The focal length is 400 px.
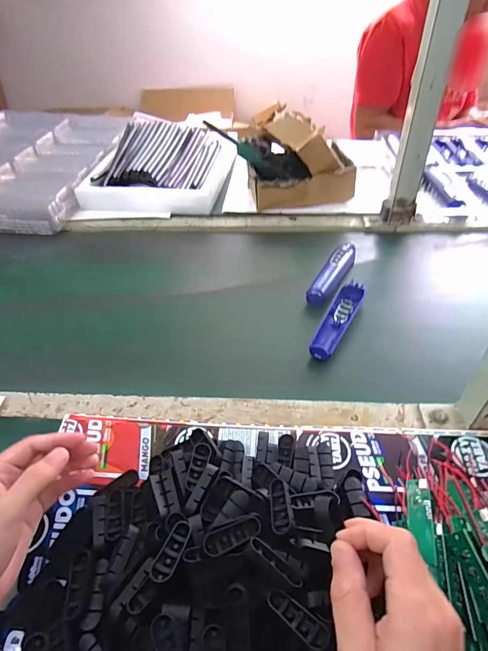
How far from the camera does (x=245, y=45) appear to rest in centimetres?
215.5

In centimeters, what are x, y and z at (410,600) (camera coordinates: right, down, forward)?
(9.1, 15.1, 21.7)

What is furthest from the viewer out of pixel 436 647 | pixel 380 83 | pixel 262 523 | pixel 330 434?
pixel 380 83

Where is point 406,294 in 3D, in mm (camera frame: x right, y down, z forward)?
(307, -59, 748)

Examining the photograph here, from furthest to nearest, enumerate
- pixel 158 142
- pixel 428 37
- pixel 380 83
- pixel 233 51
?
pixel 233 51 → pixel 380 83 → pixel 158 142 → pixel 428 37

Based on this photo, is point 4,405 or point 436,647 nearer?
point 436,647

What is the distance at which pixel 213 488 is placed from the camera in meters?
0.359

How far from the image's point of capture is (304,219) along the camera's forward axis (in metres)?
0.785

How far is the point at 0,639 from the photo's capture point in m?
0.310

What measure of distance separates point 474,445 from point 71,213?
81.9 centimetres

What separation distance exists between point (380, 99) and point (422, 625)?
128.3 centimetres

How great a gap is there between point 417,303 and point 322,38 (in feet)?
6.514

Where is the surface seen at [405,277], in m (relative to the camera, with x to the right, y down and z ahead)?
(0.308, -0.092, 0.752)

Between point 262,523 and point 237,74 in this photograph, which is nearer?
point 262,523

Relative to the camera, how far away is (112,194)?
853 millimetres

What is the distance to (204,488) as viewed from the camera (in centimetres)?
35.2

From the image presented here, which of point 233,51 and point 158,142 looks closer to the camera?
point 158,142

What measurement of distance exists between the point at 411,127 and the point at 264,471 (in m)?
0.586

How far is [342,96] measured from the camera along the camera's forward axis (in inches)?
85.93

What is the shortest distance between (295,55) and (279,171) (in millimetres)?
1777

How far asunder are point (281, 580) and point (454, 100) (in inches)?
57.31

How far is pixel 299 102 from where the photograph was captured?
7.406 feet

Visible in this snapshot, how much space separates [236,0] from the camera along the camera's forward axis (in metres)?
2.027
